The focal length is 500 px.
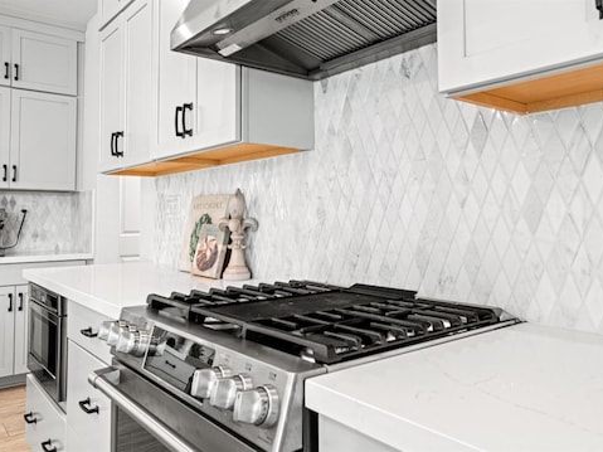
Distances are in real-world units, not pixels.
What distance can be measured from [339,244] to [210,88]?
739 mm

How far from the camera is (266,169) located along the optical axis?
2100 millimetres

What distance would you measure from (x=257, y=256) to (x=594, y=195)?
53.3 inches

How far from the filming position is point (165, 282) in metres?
2.06

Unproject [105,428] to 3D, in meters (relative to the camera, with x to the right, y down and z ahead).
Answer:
(-0.60, 0.62, 1.54)

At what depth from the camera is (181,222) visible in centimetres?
271

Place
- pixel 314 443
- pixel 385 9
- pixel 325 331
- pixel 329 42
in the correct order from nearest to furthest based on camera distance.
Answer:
pixel 314 443 < pixel 325 331 < pixel 385 9 < pixel 329 42

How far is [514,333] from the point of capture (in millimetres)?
1116

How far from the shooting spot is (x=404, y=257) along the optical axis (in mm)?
1518

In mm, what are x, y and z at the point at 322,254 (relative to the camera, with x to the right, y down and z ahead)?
(79, 106, 1821)

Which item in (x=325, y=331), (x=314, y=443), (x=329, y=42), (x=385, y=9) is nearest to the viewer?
(x=314, y=443)

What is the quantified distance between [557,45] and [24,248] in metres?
4.18

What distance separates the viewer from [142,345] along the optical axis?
1257mm

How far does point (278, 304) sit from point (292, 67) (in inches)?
35.7

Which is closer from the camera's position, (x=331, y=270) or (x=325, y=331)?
(x=325, y=331)

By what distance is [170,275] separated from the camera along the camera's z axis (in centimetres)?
234

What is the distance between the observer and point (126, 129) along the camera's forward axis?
2.51 meters

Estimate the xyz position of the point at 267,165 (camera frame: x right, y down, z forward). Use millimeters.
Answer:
(-141, -253, 2092)

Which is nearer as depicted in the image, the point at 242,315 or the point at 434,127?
the point at 242,315

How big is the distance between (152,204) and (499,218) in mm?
2228

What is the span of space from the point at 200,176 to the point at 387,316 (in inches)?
65.9

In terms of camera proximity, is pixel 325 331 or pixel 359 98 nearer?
pixel 325 331

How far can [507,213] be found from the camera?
4.14 feet
